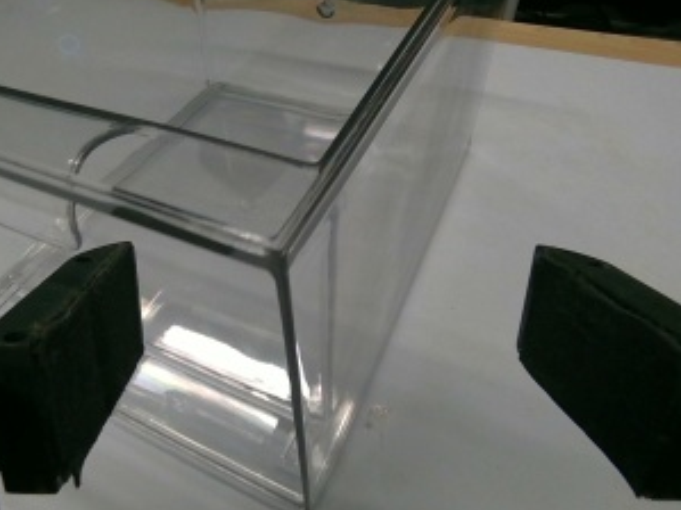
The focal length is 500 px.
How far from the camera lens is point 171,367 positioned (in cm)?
17.0

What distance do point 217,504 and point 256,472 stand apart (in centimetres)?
1.4

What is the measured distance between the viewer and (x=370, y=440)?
15.7 cm

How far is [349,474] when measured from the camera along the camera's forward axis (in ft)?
0.493

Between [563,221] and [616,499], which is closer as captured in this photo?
[616,499]

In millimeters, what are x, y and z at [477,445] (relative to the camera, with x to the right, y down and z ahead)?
(42, 59, 158)

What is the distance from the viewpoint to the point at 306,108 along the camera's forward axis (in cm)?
27.6

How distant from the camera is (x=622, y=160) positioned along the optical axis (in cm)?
24.7

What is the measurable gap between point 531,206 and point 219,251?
193 millimetres

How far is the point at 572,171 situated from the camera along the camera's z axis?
241 millimetres

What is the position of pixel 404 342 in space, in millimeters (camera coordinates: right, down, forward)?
(22, 31, 180)

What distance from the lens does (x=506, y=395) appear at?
0.554 feet

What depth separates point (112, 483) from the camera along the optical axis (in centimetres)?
14.5

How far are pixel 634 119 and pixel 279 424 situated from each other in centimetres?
23.7

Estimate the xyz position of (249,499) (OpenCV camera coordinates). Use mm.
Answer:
(-27, 73, 144)

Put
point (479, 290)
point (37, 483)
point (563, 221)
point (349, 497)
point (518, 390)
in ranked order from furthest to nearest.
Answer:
point (563, 221) > point (479, 290) > point (518, 390) > point (349, 497) > point (37, 483)

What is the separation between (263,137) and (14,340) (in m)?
0.214

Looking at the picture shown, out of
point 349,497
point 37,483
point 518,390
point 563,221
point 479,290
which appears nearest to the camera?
point 37,483

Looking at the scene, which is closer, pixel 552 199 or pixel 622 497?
pixel 622 497

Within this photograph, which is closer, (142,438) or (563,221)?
(142,438)

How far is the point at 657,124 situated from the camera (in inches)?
10.45

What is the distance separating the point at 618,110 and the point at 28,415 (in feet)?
0.978

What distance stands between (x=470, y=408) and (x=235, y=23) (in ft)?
0.707
